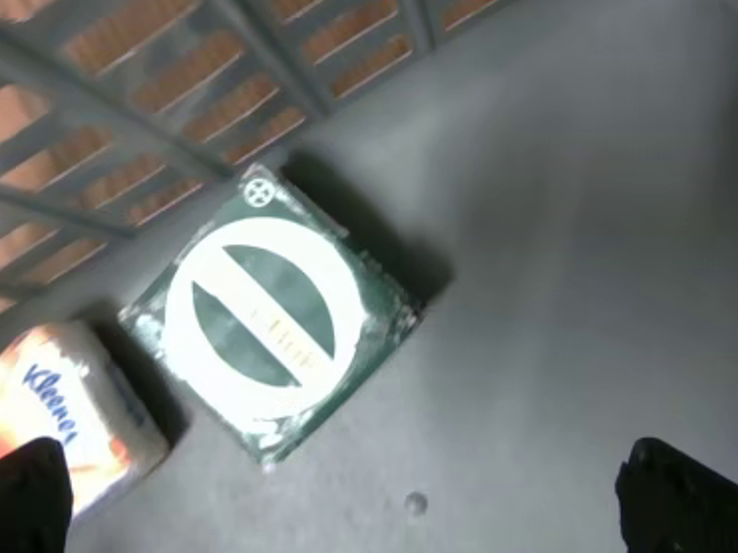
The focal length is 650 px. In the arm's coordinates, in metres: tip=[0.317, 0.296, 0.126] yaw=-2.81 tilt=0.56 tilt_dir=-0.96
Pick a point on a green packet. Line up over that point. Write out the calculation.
Green packet: pixel (275, 317)
Going straight down, the gripper lands at: (393, 388)
Error right in the picture ~ -0.030 m
Error up in the picture ~ 0.022 m
Picture right, in the arm's axes = (cos(yaw), sin(yaw)) = (cos(-2.81), sin(-2.81)) = (-0.946, -0.326)
Picture up, in the arm's axes = (-sin(yaw), cos(yaw)) = (0.326, -0.946)
Move = error right * picture right + error up * picture up = -0.030 * (-0.946, -0.326) + 0.022 * (0.326, -0.946) = (0.036, -0.011) m
New position = tip + move = (0.317, 0.296) + (0.036, -0.011) = (0.353, 0.285) m
Distance to move = sqrt(0.036**2 + (-0.011)**2) = 0.038 m
Lined up before moving (within 0.02 m)? 0.038 >= 0.02, so no
